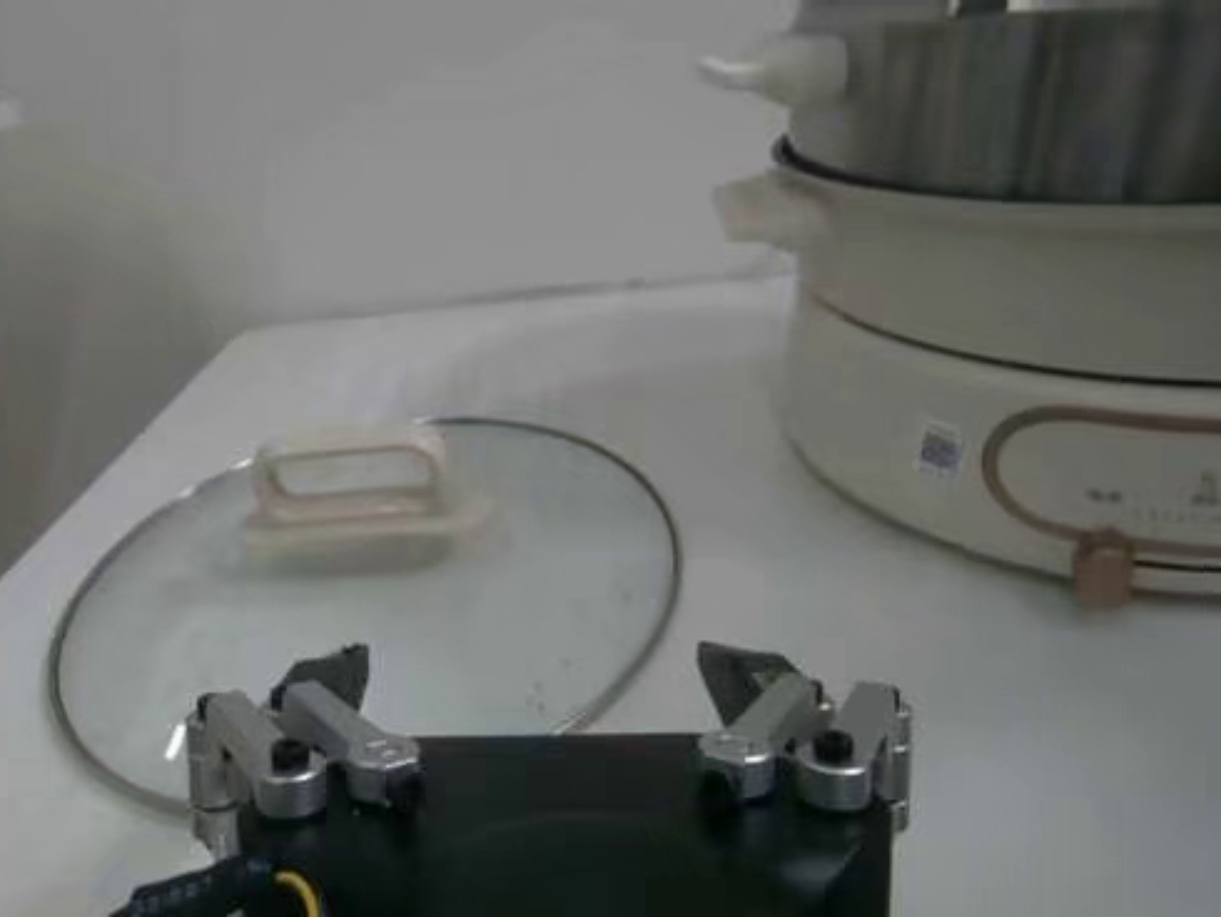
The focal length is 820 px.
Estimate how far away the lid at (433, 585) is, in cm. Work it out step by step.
Actual span ≈ 28.1 cm
Edge pixels: (50, 664), (677, 535)
Span in pixels = √((677 - 50)² + (664 - 535)²) = 640 px
Depth = focal length × actual span / span in pixels = 820 × 28.1 / 640 = 36.0 cm
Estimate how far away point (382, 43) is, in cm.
62.2
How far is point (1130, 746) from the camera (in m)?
0.255
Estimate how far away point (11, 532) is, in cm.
87.7
